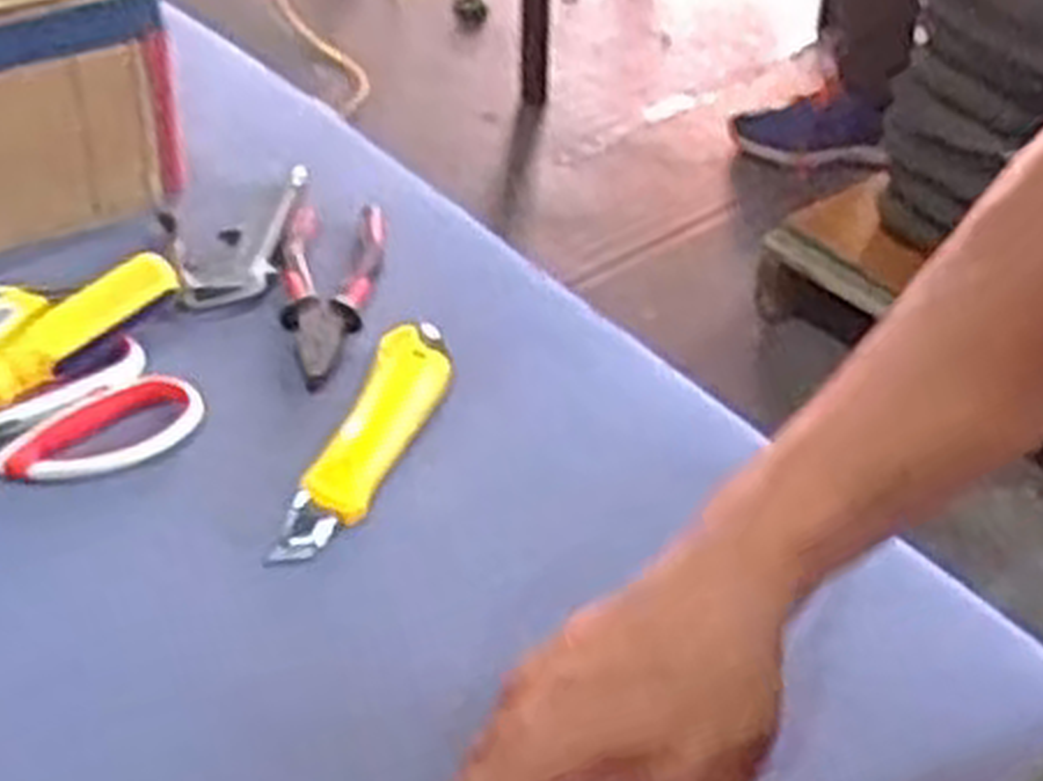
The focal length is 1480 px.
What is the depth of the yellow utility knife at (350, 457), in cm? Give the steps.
Edge pixels: (433, 324), (296, 562)
True size across the line of sight ≈ 13.0 cm
Apparent size = √((433 − 296)² + (562 − 324)²) = 275 px
Depth = focal length × true size / apparent size = 1480 × 13.0 / 275 = 70.0 cm
